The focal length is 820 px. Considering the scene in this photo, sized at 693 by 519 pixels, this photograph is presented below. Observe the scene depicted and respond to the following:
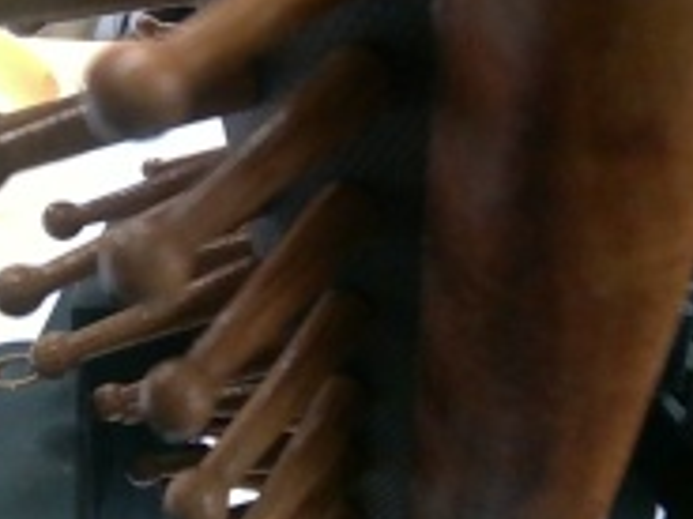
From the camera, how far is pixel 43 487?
6.0cm

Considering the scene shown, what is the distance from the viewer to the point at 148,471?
0.265ft

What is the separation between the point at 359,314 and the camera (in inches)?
2.56

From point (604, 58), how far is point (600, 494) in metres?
0.035

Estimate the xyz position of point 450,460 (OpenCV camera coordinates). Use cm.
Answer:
(0.7, 1.5, 6.2)

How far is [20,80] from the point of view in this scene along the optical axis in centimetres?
27.1

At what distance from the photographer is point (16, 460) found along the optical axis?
63 mm

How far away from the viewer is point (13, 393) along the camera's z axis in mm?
72

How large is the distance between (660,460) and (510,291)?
41 millimetres

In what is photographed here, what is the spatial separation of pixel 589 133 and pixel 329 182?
22mm

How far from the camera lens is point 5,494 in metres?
0.059

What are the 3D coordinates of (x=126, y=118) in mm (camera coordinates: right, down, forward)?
(-12, -8, 44)

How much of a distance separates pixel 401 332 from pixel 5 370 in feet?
0.128

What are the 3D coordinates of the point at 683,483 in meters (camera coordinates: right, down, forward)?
(0.030, 0.020, 0.079)

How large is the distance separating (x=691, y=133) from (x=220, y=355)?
3.3 cm

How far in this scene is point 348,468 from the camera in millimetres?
75

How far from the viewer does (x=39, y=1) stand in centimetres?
5.5

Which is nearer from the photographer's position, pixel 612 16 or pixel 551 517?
pixel 612 16

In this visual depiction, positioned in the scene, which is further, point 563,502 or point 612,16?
point 563,502
